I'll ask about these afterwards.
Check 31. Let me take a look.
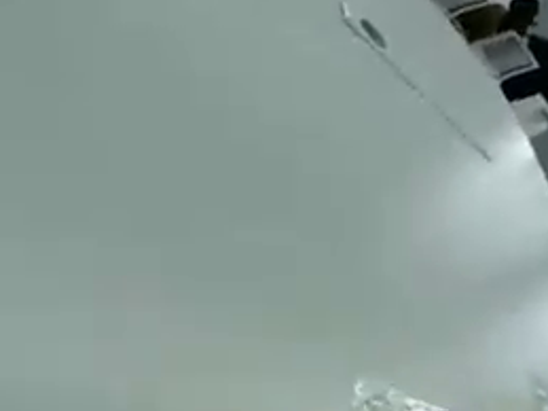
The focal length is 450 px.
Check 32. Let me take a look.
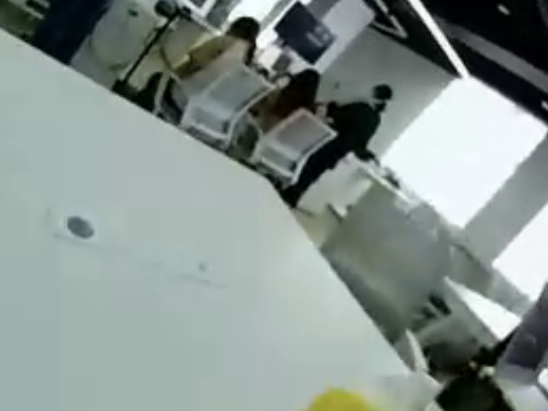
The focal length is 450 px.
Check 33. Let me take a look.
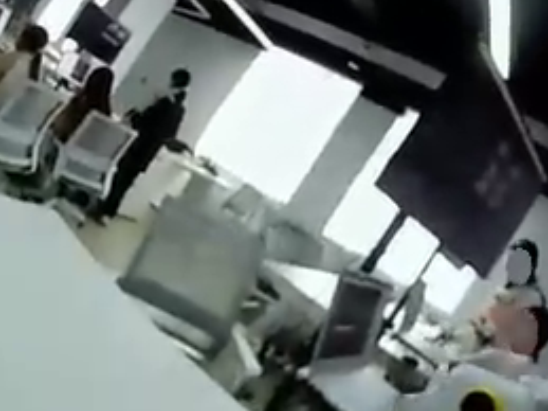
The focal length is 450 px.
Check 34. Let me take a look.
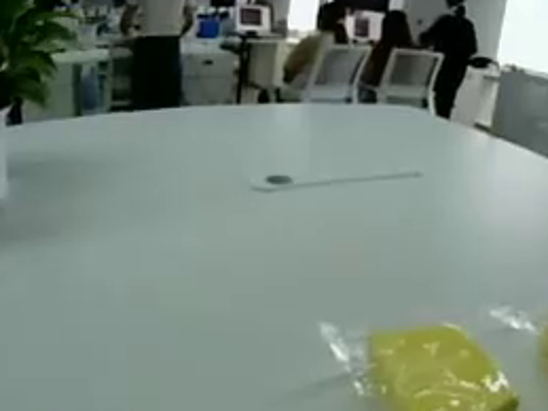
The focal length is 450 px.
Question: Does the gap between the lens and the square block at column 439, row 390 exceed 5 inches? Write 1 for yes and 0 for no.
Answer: 1

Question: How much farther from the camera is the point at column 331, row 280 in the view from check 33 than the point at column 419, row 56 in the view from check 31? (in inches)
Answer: 94.9

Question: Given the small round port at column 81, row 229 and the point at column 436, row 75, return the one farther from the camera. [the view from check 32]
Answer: point at column 436, row 75

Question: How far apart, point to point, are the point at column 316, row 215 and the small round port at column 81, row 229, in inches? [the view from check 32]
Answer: 157.5

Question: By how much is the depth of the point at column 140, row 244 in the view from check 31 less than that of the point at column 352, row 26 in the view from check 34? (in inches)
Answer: 138.7

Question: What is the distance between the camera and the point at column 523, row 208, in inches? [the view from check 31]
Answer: 21.2

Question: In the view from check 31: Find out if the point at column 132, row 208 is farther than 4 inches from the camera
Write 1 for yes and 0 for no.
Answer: 1

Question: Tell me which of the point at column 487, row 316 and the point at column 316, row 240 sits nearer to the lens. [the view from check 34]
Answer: point at column 487, row 316

